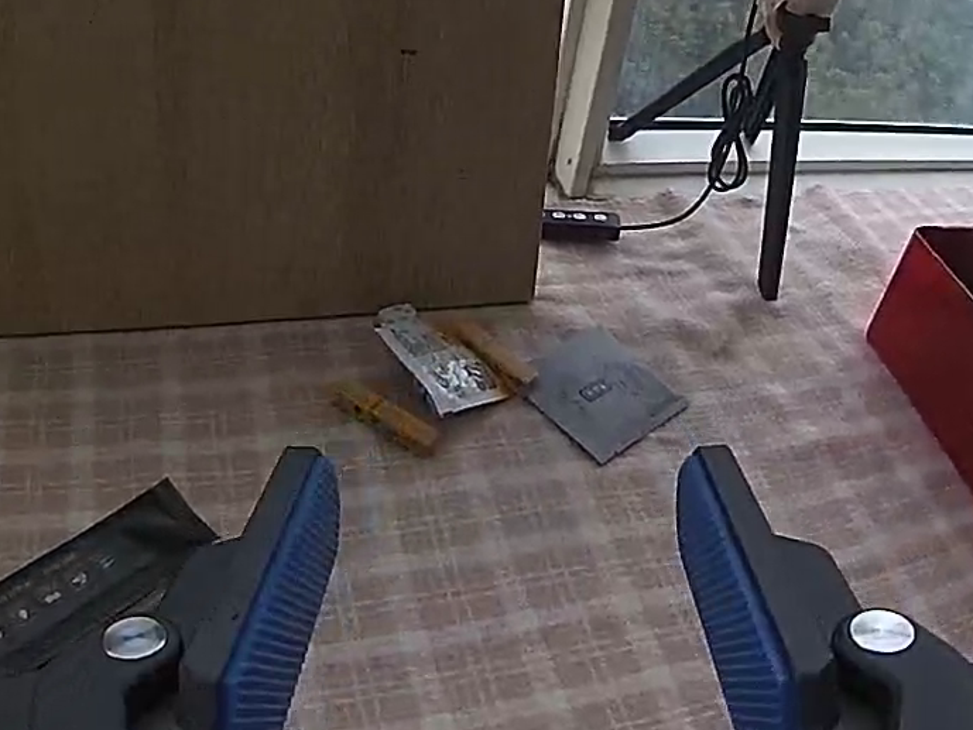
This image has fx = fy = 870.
In the picture, is the black packet at (58, 582) further left or further right than the silver sachet at (439, 370)?

left

The black packet at (58, 582) is where the tripod at (784, 134) has to end up. Which way does it move, left or right?

left

To place the grey sachet at (605, 394) at the silver sachet at (439, 370), which direction across the image would it travel, left or right?

left

